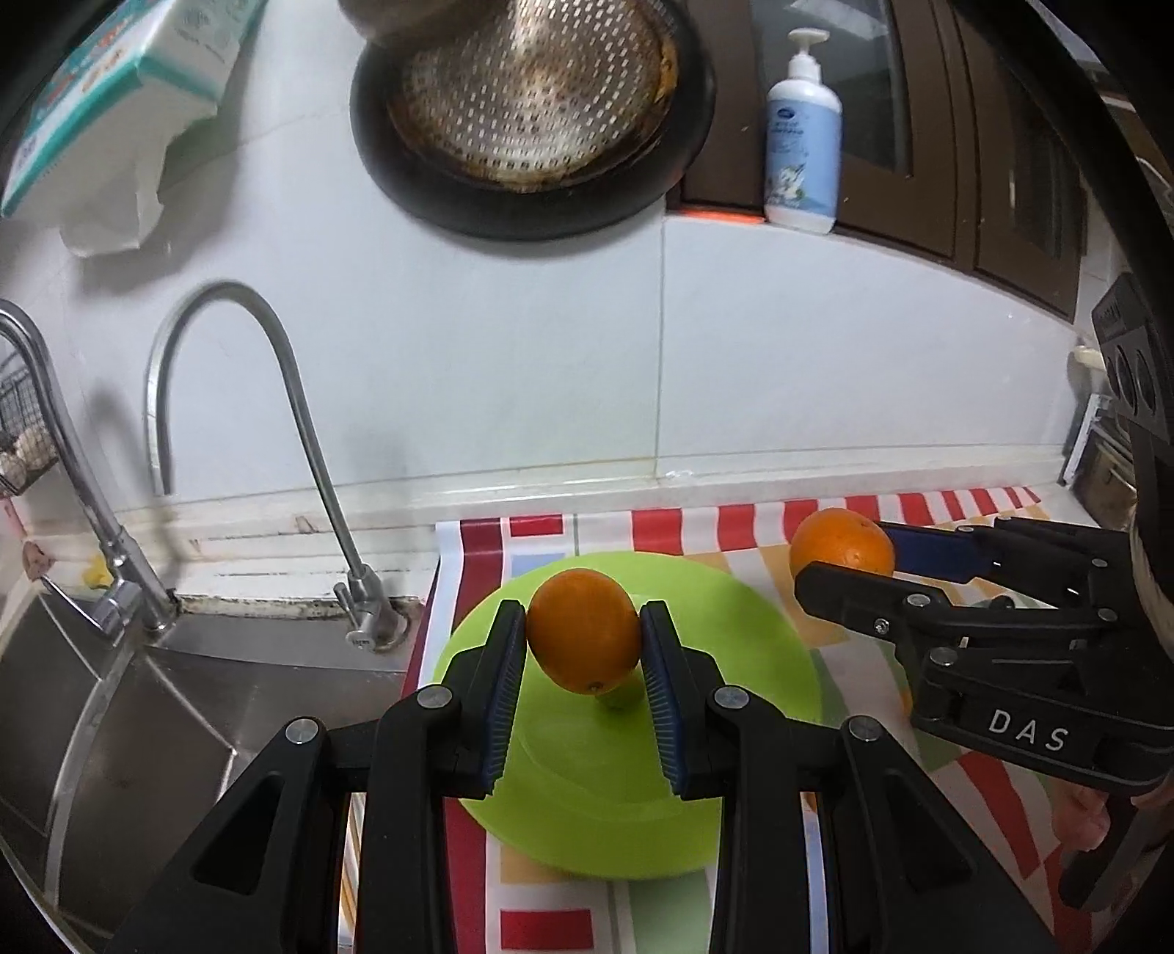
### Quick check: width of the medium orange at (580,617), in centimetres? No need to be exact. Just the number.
3

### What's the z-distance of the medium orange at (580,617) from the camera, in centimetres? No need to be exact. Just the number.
11

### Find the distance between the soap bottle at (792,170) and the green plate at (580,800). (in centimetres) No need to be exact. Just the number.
42

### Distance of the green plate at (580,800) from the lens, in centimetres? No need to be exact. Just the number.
19

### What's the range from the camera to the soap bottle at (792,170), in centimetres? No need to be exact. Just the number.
24

